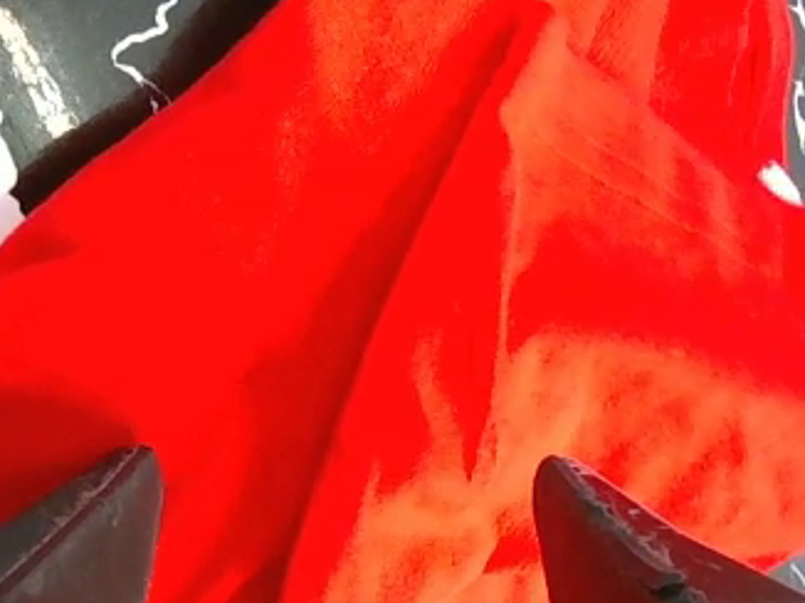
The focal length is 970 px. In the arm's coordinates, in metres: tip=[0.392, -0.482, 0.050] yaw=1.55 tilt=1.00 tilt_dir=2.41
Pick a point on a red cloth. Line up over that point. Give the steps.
Red cloth: at (455, 233)
Spot straight below the gripper: (270, 454)
Gap right in the picture ~ 0.033 m
Gap up in the picture ~ 0.037 m
Picture right, in the arm's axes = (cos(yaw), sin(yaw)) = (cos(1.55), sin(1.55)) = (0.021, 1.000)
Picture up, in the arm's axes = (-sin(yaw), cos(yaw)) = (-1.000, 0.021)
Move = gap right * picture right + gap up * picture up = 0.033 * (0.021, 1.000) + 0.037 * (-1.000, 0.021) = (-0.036, 0.034) m
Goal = tip + move = (0.392, -0.482) + (-0.036, 0.034) = (0.356, -0.448) m
Distance to move = sqrt((-0.036)**2 + 0.034**2) = 0.050 m
Lined up before the move (within 0.02 m)? 0.050 >= 0.02, so no
